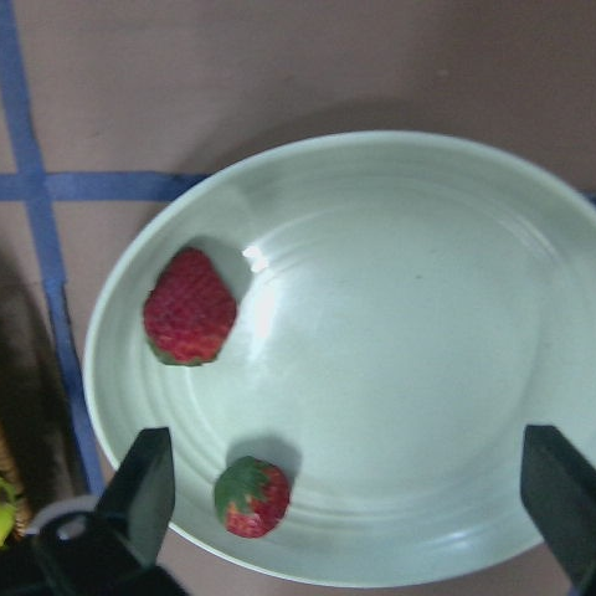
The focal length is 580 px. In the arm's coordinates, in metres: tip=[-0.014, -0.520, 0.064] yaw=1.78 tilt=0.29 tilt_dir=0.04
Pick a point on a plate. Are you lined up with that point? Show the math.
Plate: pixel (441, 301)
Spot straight below the gripper: (346, 325)
Error right in the image ≈ 0.034 m
Error up in the image ≈ 0.010 m
Image right, in the arm's axes = (cos(yaw), sin(yaw)) = (cos(1.78), sin(1.78)) = (-0.208, 0.978)
Image up, in the arm's axes = (-sin(yaw), cos(yaw)) = (-0.978, -0.208)
Move = error right × image right + error up × image up = 0.034 × (-0.208, 0.978) + 0.010 × (-0.978, -0.208) = (-0.017, 0.031) m
Target = tip + move = (-0.014, -0.520) + (-0.017, 0.031) = (-0.031, -0.489) m
Length of the move = √((-0.017)² + 0.031²) = 0.035 m
Lined up (within 0.02 m)? 0.035 ≥ 0.02, so no
